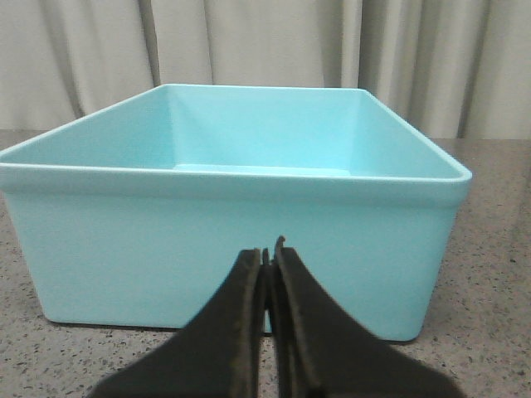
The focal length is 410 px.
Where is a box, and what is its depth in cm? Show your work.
Position in the image: (137, 201)
Edge pixels: (5, 195), (453, 218)
Size in the image = √((453 - 5)² + (218 - 195)²) = 449 px
Physical size ≈ 21.8 cm
Distance = focal length · physical size / size in the image = 410 · 21.8 / 449 = 19.9 cm
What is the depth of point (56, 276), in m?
0.223
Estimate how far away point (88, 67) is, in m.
0.658
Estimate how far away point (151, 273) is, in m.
0.218
